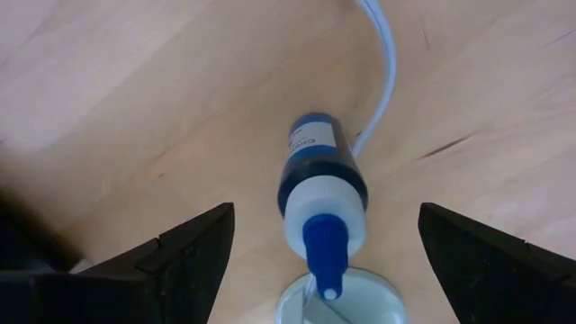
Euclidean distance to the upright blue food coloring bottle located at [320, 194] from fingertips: 2 cm
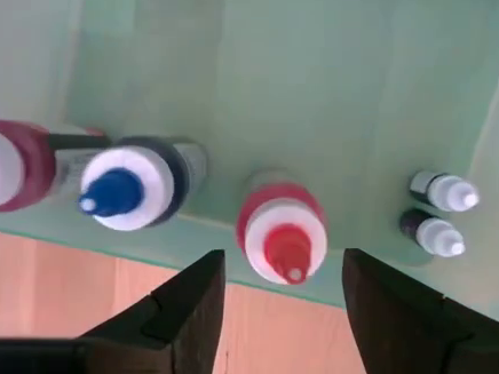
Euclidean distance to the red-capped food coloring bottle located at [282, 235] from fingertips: 1 cm
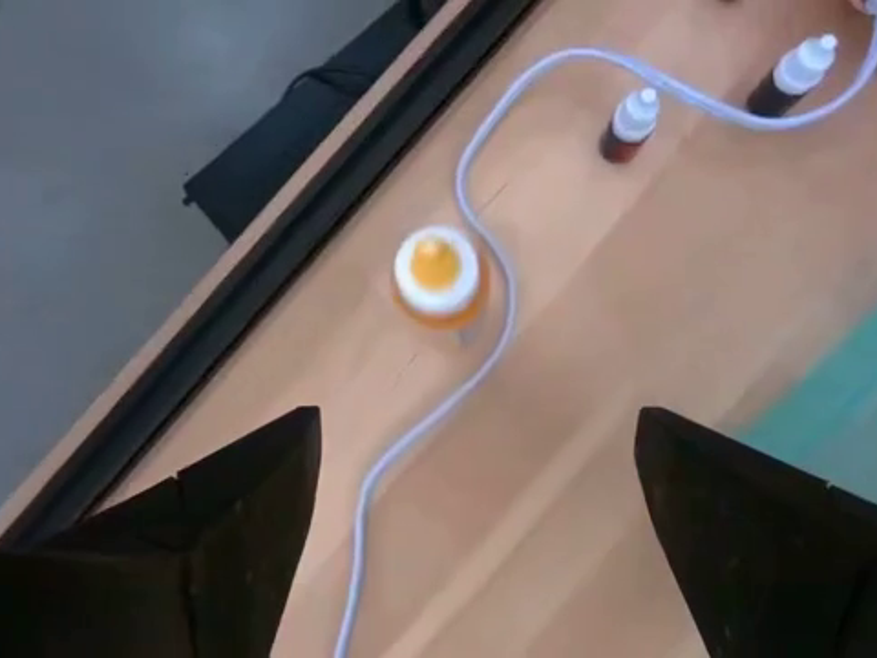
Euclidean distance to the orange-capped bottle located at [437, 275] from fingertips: 8 cm
